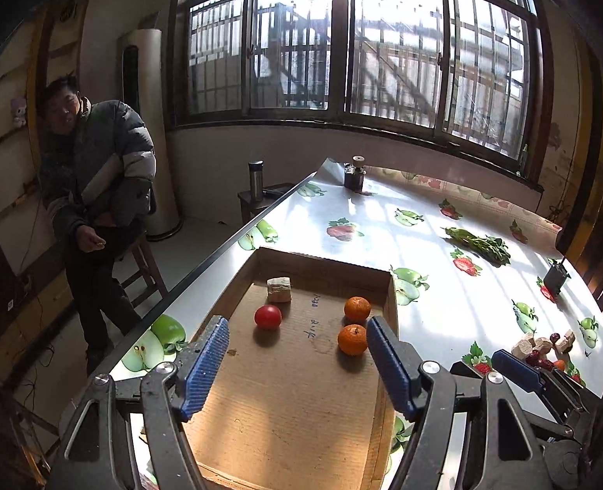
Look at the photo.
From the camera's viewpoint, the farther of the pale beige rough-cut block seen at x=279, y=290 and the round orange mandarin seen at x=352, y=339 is the pale beige rough-cut block.
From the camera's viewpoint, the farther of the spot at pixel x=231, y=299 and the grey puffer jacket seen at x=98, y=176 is the grey puffer jacket seen at x=98, y=176.
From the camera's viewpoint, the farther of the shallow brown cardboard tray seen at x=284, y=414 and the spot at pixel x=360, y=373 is the spot at pixel x=360, y=373.
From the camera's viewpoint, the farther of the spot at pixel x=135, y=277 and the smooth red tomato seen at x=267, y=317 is the spot at pixel x=135, y=277.
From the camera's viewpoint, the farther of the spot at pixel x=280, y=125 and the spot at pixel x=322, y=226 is the spot at pixel x=280, y=125.
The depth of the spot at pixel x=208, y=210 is 1883 mm.
